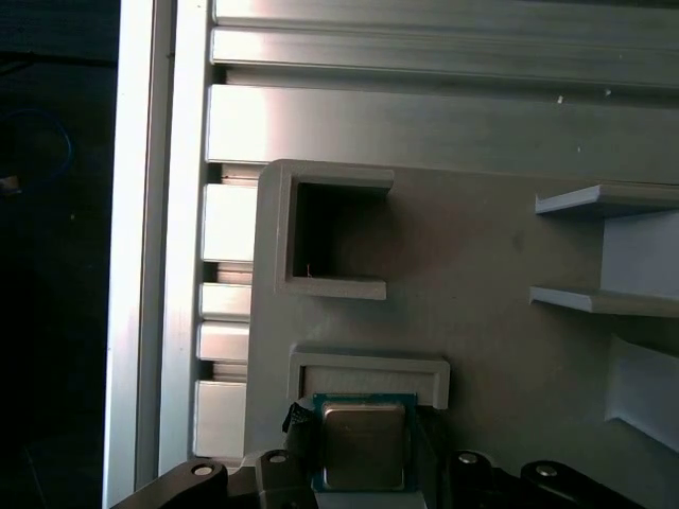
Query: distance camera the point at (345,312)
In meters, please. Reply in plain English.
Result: In camera coordinates, the point at (345,312) has a depth of 0.163 m.
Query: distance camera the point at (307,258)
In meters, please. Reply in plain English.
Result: In camera coordinates, the point at (307,258) has a depth of 0.151 m.
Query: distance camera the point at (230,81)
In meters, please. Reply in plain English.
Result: In camera coordinates, the point at (230,81) has a depth of 0.171 m.
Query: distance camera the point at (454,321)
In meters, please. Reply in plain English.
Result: In camera coordinates, the point at (454,321) has a depth of 0.163 m.
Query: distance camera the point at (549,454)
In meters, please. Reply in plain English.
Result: In camera coordinates, the point at (549,454) has a depth of 0.165 m.
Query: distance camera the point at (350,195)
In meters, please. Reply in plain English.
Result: In camera coordinates, the point at (350,195) has a depth of 0.145 m.
